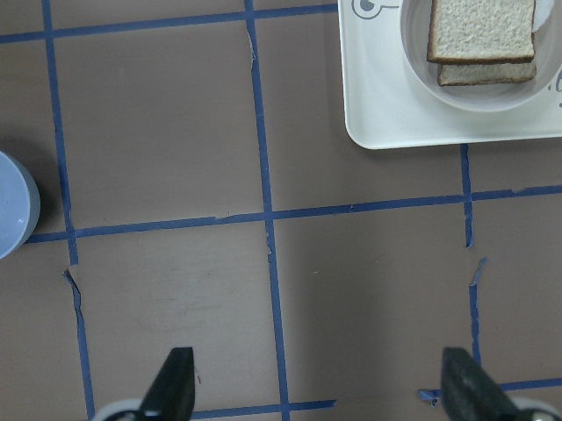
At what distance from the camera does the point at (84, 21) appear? Maybe 47.9 cm.
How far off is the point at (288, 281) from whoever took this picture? Around 49.4 cm.
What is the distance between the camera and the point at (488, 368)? Approximately 49.2 cm.
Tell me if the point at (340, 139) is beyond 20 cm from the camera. yes
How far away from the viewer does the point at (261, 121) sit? The camera is 48.5 cm from the point at (261, 121).
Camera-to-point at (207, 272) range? The depth is 49.4 cm.
